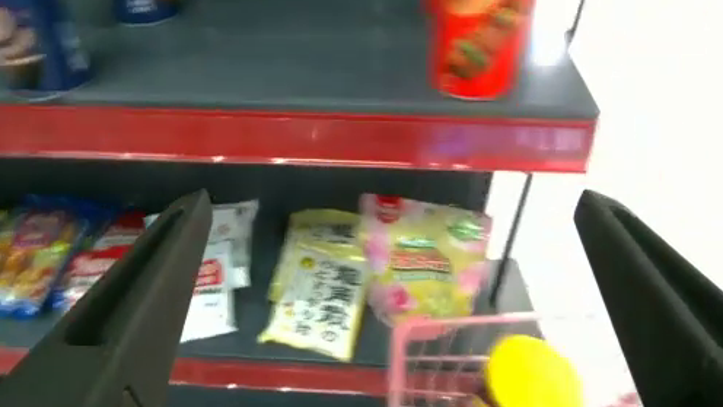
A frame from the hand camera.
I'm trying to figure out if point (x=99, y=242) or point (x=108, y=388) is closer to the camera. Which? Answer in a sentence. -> Point (x=108, y=388) is closer to the camera.
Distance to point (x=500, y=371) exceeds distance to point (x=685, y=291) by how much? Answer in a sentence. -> Point (x=500, y=371) is farther by 233 mm.
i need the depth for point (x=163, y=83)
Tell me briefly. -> Roughly 390 mm.
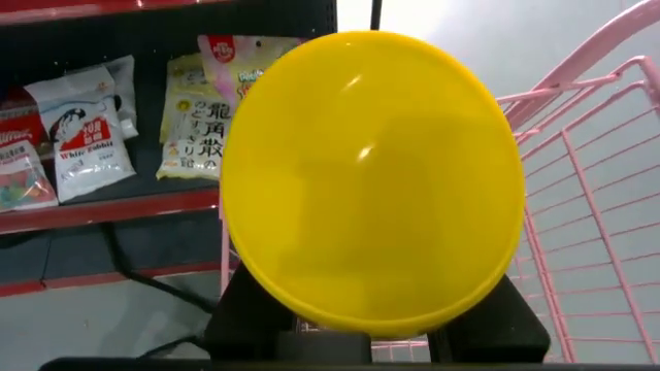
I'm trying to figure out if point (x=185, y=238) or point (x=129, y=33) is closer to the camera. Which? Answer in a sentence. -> Point (x=129, y=33) is closer to the camera.
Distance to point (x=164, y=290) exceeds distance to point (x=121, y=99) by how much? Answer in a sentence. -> Point (x=164, y=290) is farther by 373 mm.
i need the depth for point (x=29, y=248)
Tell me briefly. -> Roughly 968 mm.
